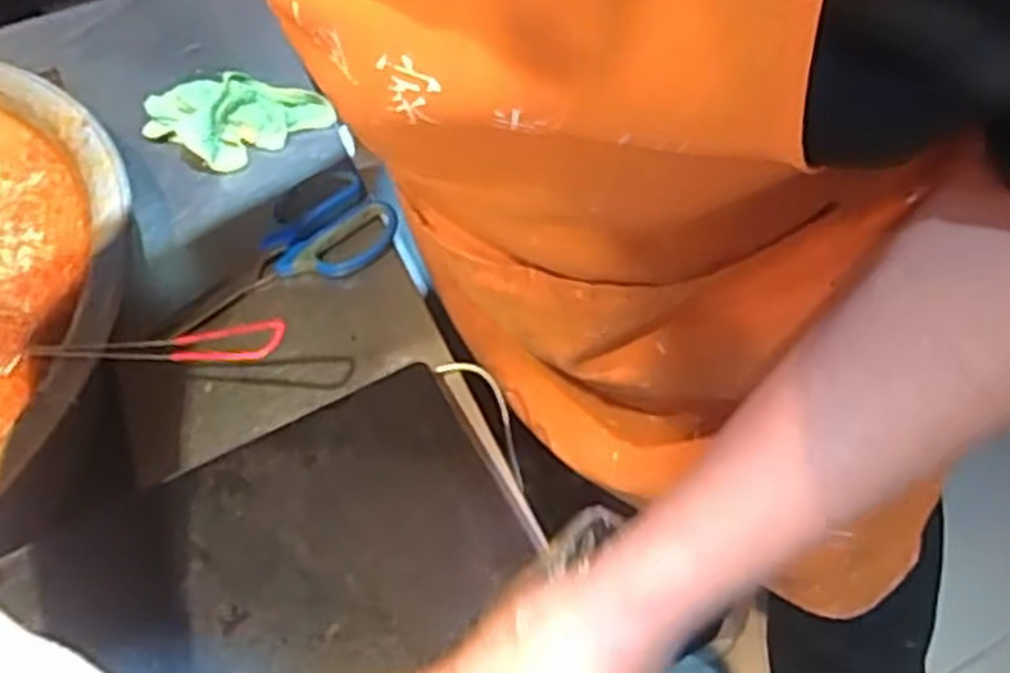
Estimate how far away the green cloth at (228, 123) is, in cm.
74.9
